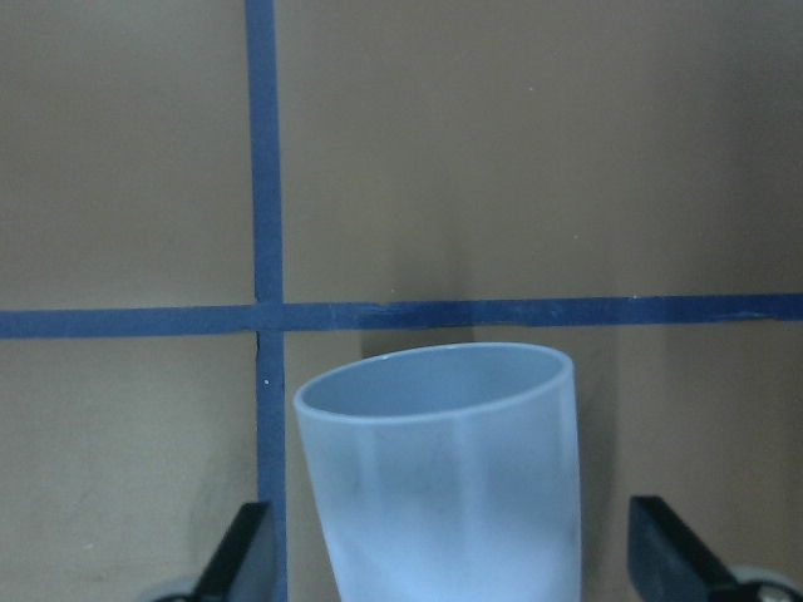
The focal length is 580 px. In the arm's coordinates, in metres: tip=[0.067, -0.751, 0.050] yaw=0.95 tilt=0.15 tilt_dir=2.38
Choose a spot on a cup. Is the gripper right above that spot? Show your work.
Cup: at (442, 448)
Spot straight below the gripper: (447, 512)
Offset right in the image ~ -0.001 m
Offset up in the image ~ 0.019 m
Image right, in the arm's axes = (cos(yaw), sin(yaw)) = (cos(0.95), sin(0.95)) = (0.582, 0.813)
Image up, in the arm's axes = (-sin(yaw), cos(yaw)) = (-0.813, 0.582)
Move = offset right * image right + offset up * image up = -0.001 * (0.582, 0.813) + 0.019 * (-0.813, 0.582) = (-0.016, 0.010) m
New position = tip + move = (0.067, -0.751) + (-0.016, 0.010) = (0.051, -0.741) m
Distance to move = sqrt((-0.016)**2 + 0.010**2) = 0.019 m
Lined up (within 0.02 m)? 0.019 < 0.02, so yes
